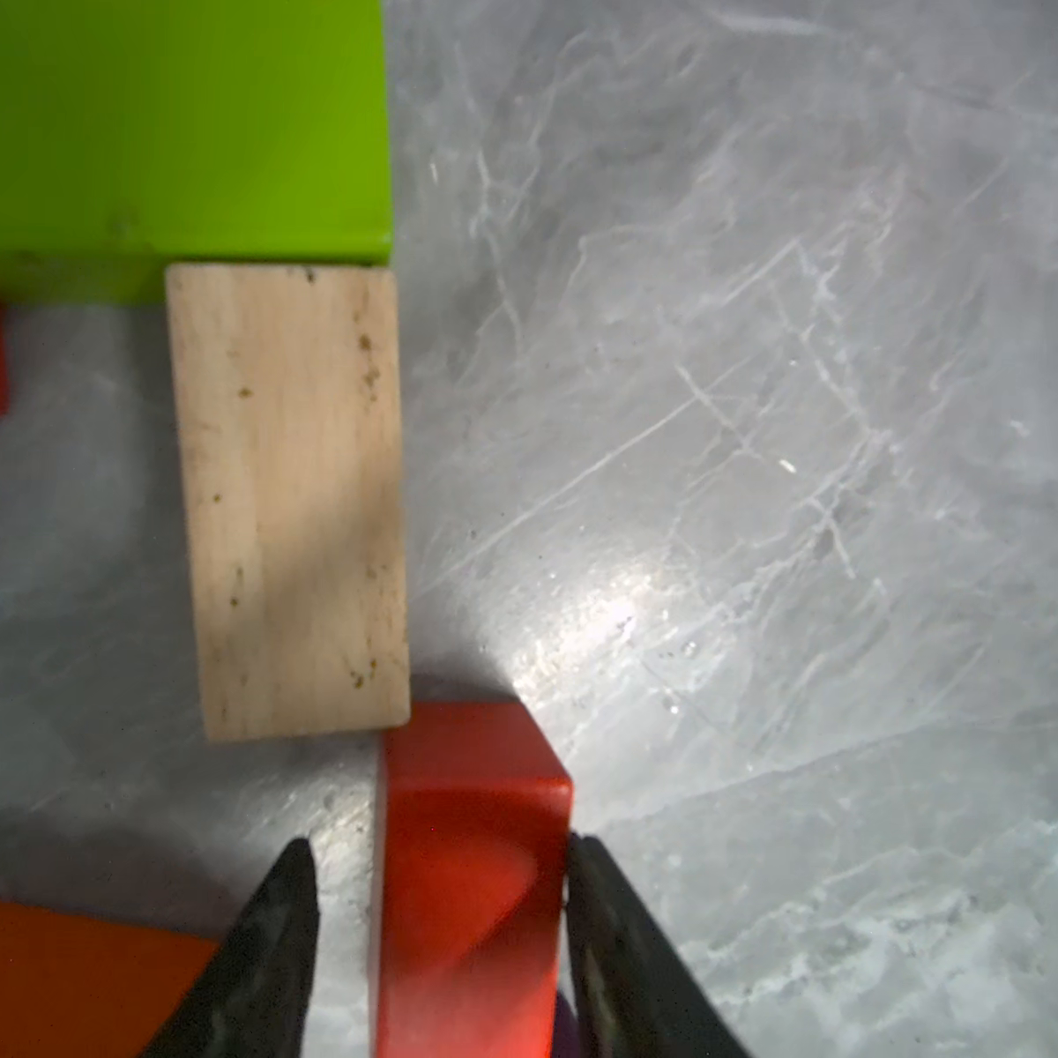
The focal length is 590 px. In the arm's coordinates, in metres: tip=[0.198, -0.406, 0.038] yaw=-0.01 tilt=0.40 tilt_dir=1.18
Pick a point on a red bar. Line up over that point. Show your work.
Red bar: at (467, 880)
Going straight down, the gripper lands at: (460, 865)
Offset right in the image ≈ 0.000 m
Offset up in the image ≈ 0.004 m
Image right, in the arm's axes = (cos(yaw), sin(yaw)) = (cos(-0.01), sin(-0.01)) = (1.000, -0.010)
Image up, in the arm's axes = (-sin(yaw), cos(yaw)) = (0.010, 1.000)
Move = offset right × image right + offset up × image up = 0.000 × (1.000, -0.010) + 0.004 × (0.010, 1.000) = (0.000, 0.004) m
Goal = tip + move = (0.198, -0.406) + (0.000, 0.004) = (0.198, -0.402) m
Length of the move = √(0.000² + 0.004²) = 0.004 m
Lined up before moving (within 0.02 m)? 0.004 < 0.02, so yes
